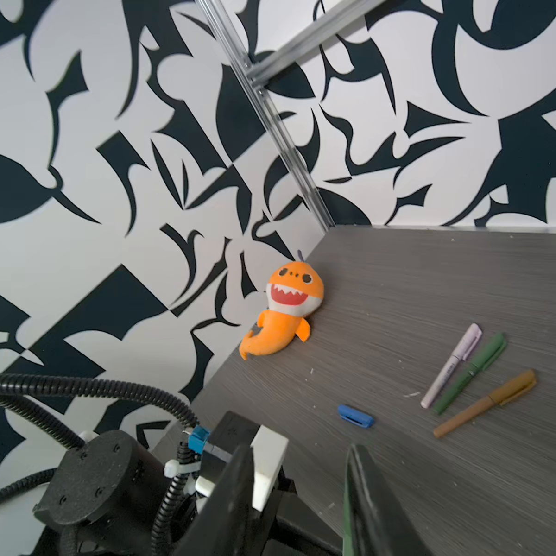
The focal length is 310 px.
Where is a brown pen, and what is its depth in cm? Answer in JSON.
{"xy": [521, 385], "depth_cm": 37.2}
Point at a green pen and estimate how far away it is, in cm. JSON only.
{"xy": [490, 352], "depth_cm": 41.9}
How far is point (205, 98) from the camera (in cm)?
69.5
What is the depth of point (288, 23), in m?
0.59
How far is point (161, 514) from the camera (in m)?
0.20
